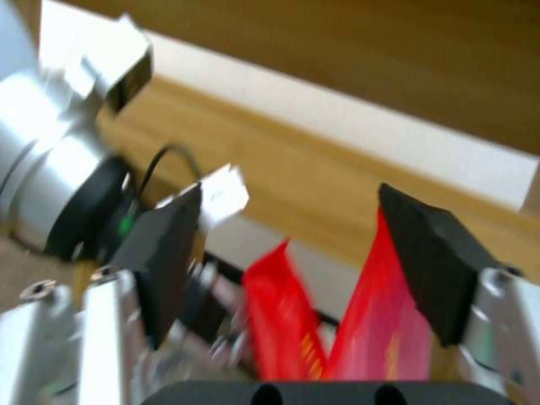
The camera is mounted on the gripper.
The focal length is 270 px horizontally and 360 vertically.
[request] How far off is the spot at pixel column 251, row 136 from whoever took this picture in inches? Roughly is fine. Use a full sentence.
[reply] The range from the camera to the spot at pixel column 251, row 136 is 12 inches.
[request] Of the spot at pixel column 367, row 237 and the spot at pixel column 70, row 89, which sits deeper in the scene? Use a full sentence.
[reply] When the spot at pixel column 367, row 237 and the spot at pixel column 70, row 89 are compared by camera distance, the farther is the spot at pixel column 367, row 237.
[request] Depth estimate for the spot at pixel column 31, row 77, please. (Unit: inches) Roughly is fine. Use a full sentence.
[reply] Seen from the camera, the spot at pixel column 31, row 77 lies at a depth of 6 inches.
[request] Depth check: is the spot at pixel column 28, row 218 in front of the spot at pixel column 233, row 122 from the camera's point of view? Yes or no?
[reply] yes
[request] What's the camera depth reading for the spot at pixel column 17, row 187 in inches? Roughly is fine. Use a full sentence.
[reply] The camera's distance to the spot at pixel column 17, row 187 comes out to 5 inches.
